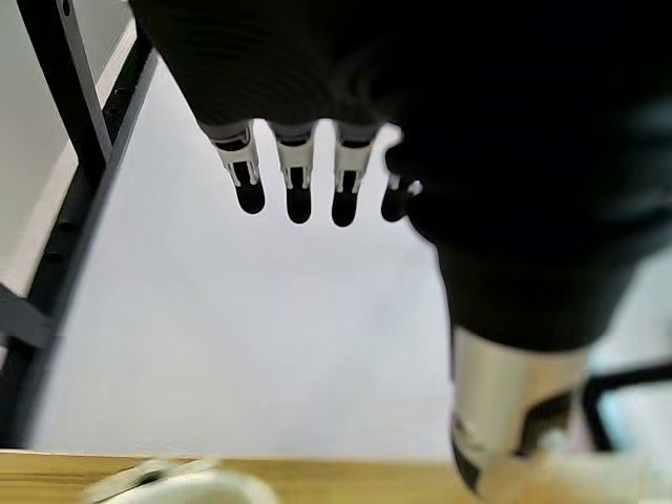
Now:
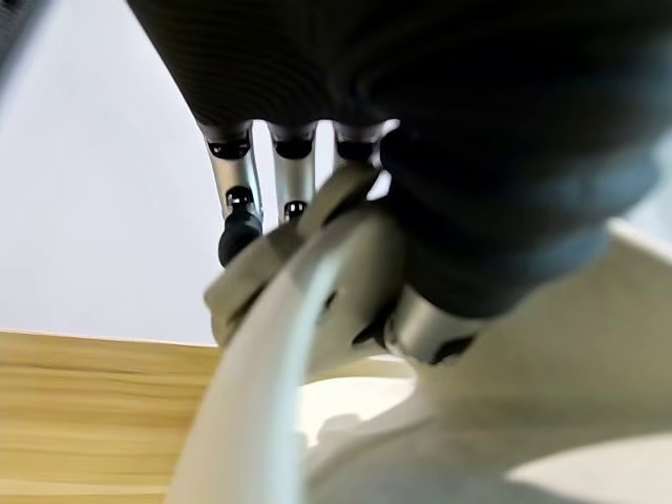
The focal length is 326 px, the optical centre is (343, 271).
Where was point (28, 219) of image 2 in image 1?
[120, 356]
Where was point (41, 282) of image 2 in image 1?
[132, 409]
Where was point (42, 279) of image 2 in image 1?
[133, 406]
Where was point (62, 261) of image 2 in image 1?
[146, 390]
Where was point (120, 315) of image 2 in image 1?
[189, 433]
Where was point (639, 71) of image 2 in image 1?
on the gripper
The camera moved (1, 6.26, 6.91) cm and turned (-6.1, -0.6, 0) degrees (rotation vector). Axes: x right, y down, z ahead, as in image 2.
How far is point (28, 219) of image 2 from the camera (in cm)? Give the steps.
Match in image 1: (120, 356)
Lens distortion: small
Without the rotation = (120, 356) rotated by (6.1, 0.6, 0) degrees = (130, 319)
Disparity in x = 130 − 28 = 102 px
Pixels from centre = 130 − 343 = -213 px
Depth = (focal length × move right − pixels from centre × move ahead) / disparity = (326 × 1 − (-213) × 6.91) / 102 = (326 − (-1471.83)) / 102 = 1797.83 / 102 = 17.6 cm
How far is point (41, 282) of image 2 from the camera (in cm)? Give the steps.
Match in image 1: (132, 409)
Lens distortion: small
Without the rotation = (132, 409) rotated by (6.1, 0.6, 0) degrees = (145, 369)
Disparity in x = 145 − 41 = 104 px
Pixels from centre = 145 − 343 = -198 px
Depth = (focal length × move right − pixels from centre × move ahead) / disparity = (326 × 1 − (-198) × 6.91) / 104 = (326 − (-1368.18)) / 104 = 1694.18 / 104 = 16.3 cm
